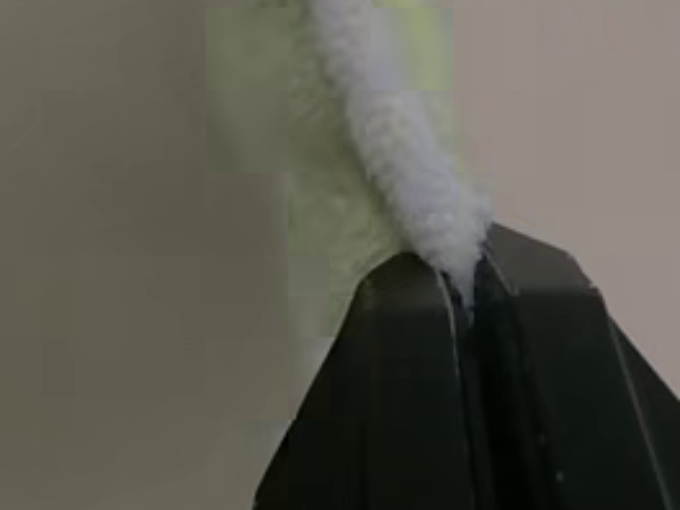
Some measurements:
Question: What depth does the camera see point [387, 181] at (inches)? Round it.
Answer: 3 in.

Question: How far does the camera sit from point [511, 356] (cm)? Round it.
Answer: 7 cm.

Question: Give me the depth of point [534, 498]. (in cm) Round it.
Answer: 6 cm.

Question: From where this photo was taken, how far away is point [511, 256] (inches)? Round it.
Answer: 3 in.

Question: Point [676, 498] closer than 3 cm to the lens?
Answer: No.

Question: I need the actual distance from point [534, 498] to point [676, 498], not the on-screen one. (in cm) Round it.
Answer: 1 cm.

